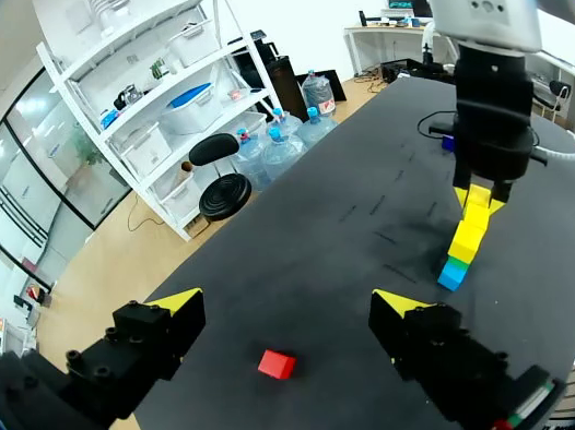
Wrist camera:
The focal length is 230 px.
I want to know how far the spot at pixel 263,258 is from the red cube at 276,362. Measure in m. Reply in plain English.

Straight-line distance, the spot at pixel 263,258 to the red cube at 276,362: 0.174 meters.

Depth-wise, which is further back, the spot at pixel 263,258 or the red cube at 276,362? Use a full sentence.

Ranking the spot at pixel 263,258 and the red cube at 276,362 by depth, the farther comes out as the spot at pixel 263,258.

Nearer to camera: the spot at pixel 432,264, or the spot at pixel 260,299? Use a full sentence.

Measured from the camera, the closer of the spot at pixel 432,264 and the spot at pixel 260,299 is the spot at pixel 432,264.

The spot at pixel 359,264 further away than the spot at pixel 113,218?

Nope

